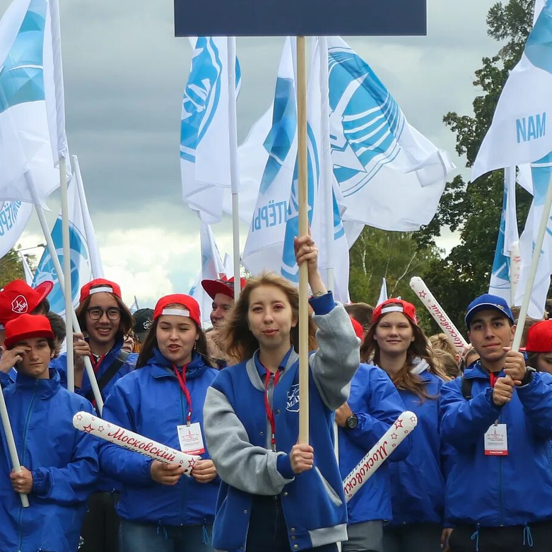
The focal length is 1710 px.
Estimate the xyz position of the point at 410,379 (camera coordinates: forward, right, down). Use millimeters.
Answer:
(8343, 661, 505)

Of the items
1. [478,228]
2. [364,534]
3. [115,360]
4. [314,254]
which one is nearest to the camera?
[314,254]

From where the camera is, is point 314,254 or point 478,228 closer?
point 314,254

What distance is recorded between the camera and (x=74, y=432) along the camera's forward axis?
7881 millimetres

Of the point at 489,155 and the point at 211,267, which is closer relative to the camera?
the point at 489,155

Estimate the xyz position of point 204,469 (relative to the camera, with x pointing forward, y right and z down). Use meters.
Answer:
(7.57, -0.32, 0.86)

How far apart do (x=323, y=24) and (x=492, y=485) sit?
91.8 inches

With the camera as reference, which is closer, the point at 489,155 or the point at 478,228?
the point at 489,155

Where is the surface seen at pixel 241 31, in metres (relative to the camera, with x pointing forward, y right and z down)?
(6.59, -0.13, -0.93)

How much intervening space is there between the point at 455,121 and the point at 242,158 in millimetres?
40609

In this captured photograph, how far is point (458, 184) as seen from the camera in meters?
49.2

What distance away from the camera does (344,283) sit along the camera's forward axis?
38.1 ft

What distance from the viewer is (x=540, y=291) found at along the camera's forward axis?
40.5ft

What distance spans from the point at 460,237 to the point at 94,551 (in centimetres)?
4304

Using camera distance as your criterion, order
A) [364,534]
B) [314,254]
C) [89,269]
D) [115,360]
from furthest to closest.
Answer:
[89,269], [115,360], [364,534], [314,254]

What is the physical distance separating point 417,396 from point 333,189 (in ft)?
14.3

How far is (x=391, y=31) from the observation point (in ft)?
21.8

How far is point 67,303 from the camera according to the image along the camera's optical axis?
920cm

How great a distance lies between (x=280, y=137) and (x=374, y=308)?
217 cm

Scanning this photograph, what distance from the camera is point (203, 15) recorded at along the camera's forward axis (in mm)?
6611

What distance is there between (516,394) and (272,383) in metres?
1.82

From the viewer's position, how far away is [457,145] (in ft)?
178

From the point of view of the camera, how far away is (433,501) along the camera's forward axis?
800 centimetres
